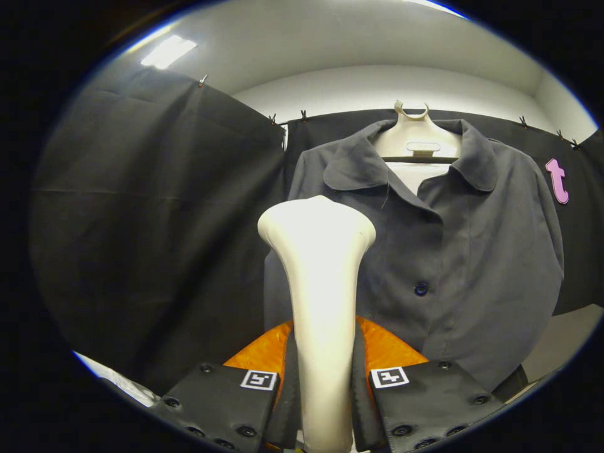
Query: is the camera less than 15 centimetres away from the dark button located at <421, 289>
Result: no
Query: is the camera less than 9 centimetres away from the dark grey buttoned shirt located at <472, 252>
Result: no
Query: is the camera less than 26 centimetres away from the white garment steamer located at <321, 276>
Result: yes
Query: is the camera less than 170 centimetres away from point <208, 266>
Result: yes
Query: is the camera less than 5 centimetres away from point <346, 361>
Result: no
